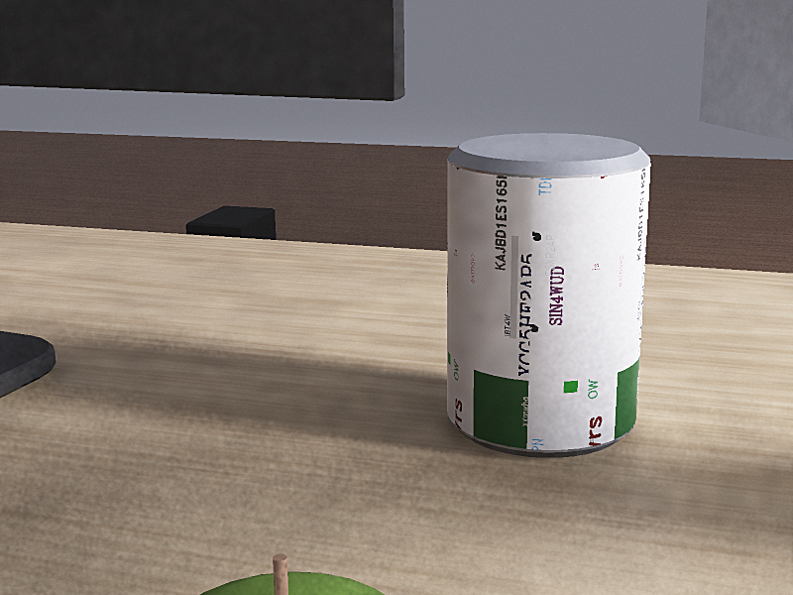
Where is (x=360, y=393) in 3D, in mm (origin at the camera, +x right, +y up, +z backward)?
(-15, -41, -472)

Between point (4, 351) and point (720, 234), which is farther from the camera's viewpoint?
point (720, 234)

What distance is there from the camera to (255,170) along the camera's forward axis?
173.13 inches

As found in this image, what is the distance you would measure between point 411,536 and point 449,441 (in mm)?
75

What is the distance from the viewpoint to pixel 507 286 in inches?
15.36

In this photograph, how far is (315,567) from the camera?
0.336 meters

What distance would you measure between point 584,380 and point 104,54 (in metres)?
0.198

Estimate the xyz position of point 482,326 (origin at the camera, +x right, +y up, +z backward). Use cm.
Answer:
(3.1, -1.1, -40.1)

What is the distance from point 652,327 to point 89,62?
0.311 m

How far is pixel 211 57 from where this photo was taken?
0.343 meters

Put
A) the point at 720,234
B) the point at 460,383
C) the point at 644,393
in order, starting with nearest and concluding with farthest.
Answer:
the point at 460,383 → the point at 644,393 → the point at 720,234

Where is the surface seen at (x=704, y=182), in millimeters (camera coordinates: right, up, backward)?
(1123, 418, -4046)

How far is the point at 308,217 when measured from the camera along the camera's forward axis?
3563 millimetres

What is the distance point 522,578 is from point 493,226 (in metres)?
0.123

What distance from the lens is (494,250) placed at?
389 millimetres

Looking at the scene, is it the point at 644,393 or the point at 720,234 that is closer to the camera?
the point at 644,393

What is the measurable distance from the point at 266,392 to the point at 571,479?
146 mm

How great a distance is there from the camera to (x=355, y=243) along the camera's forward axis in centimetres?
322.8

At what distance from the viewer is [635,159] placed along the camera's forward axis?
0.390m

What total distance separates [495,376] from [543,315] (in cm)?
3.0

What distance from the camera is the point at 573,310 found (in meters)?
0.388

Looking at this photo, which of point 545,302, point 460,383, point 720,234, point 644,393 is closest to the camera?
point 545,302

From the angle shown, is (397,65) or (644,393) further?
(644,393)
